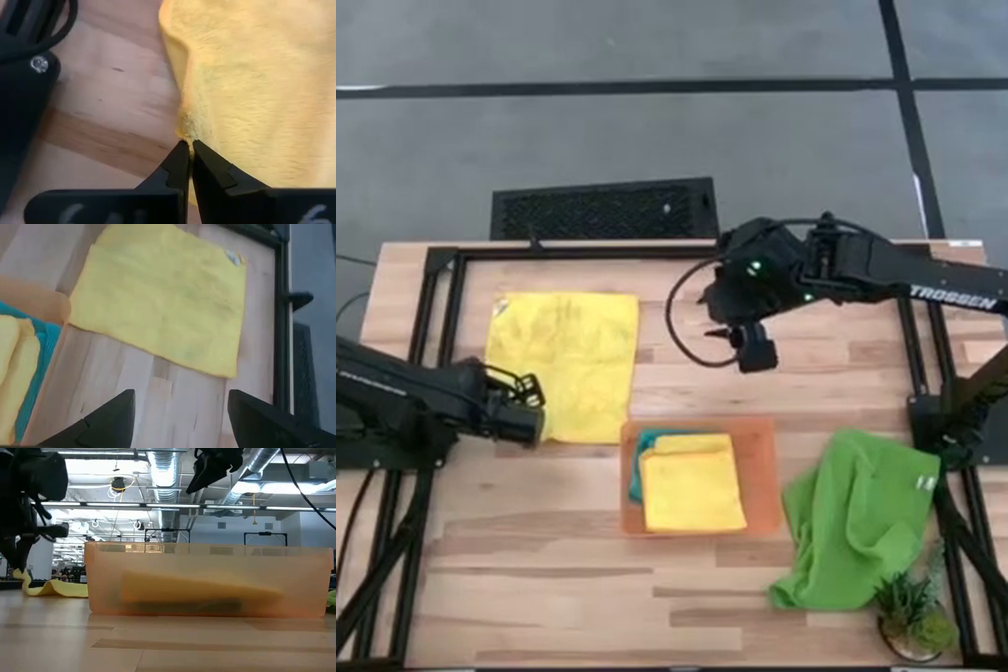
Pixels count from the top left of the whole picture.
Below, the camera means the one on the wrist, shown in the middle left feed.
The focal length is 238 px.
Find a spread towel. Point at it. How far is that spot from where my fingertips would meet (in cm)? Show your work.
Where the fingertips would meet: pixel (182, 397), depth ~ 10.9 cm
Spread towel: pixel (166, 297), depth ~ 42.1 cm
Ahead = object depth - fingertip depth = 42.1 - 10.9 = 31.2 cm
Right of the fingertips ~ 0.1 cm
Down from the fingertips ~ -12.4 cm
Straight-line distance = sqrt(ahead**2 + right**2 + down**2) = sqrt(31.2**2 + 0.1**2 + (-12.4)**2) = 33.6 cm
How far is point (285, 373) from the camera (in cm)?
43.0
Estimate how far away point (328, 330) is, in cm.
182.4
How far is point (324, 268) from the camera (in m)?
2.08
